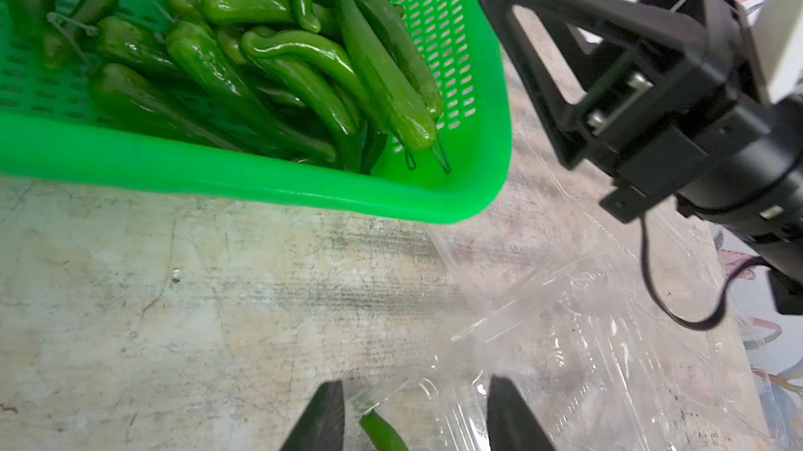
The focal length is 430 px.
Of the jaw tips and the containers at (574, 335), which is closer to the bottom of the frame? The jaw tips are closer to the bottom edge than the containers at (574, 335).
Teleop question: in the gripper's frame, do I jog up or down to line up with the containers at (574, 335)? You'd move down.
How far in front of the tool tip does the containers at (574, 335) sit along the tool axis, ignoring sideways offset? 222 millimetres along the approach axis.
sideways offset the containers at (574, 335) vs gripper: Estimate: 144 millimetres right.
